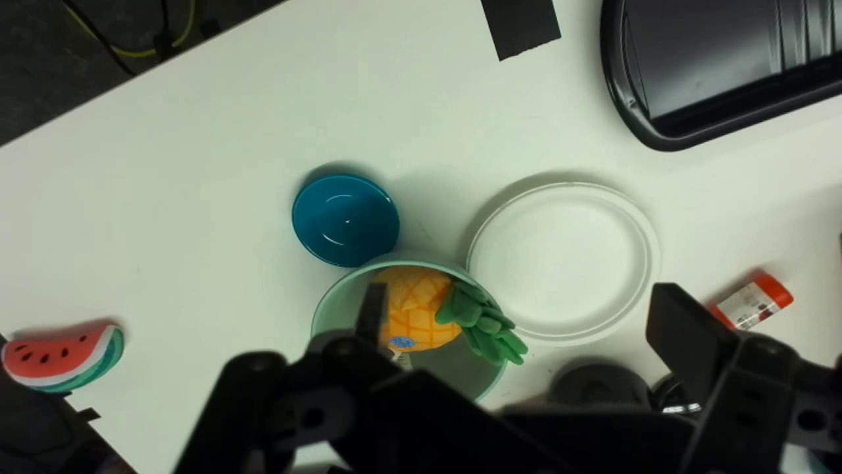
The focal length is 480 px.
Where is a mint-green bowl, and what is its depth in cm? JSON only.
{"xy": [453, 371], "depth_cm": 47.0}
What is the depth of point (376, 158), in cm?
42.7
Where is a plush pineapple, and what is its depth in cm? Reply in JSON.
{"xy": [421, 306], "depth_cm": 39.0}
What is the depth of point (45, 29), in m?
1.20
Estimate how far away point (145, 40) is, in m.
1.21
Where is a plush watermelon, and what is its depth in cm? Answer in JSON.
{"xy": [63, 355], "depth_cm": 52.2}
